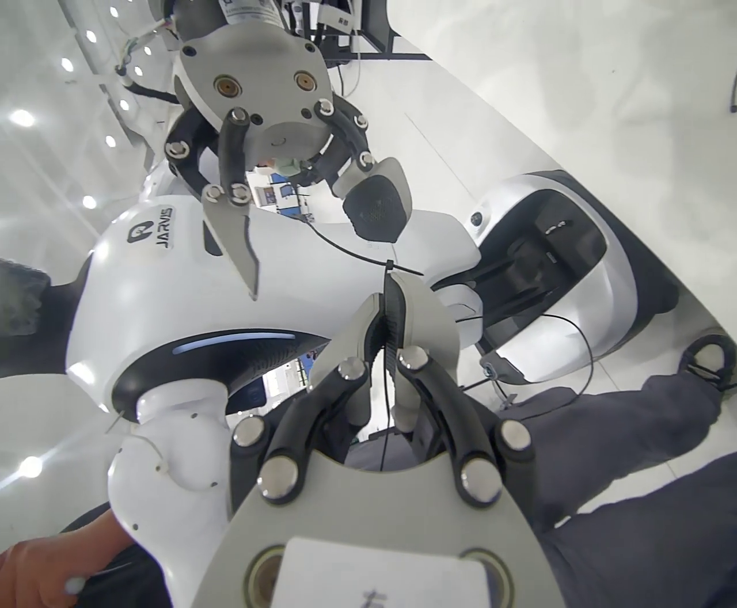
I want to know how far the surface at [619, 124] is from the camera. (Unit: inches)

9 in.

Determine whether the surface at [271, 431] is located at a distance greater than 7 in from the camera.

No.

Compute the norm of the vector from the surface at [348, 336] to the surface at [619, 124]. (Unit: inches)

12 in.

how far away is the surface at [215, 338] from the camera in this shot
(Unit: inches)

12 in.

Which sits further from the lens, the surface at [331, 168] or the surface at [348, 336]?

The surface at [331, 168].

